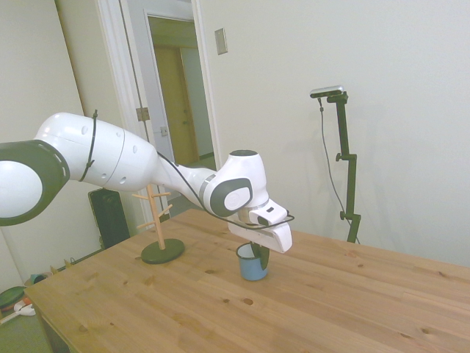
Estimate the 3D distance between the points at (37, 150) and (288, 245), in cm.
54.1
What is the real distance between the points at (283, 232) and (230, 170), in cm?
19.5
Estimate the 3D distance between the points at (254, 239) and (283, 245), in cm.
9.9
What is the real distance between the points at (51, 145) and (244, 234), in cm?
51.5
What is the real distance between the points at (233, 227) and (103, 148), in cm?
45.5
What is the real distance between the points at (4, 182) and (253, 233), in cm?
54.7
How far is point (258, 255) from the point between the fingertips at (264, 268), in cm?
5.0
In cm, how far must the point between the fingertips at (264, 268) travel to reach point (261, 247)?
8.5
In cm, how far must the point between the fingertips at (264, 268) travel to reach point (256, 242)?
9.4
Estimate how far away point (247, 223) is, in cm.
74.1
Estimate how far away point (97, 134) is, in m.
0.451
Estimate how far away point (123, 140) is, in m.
0.485
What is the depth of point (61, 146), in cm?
42.3
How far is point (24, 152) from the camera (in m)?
0.360
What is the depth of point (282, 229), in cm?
68.9
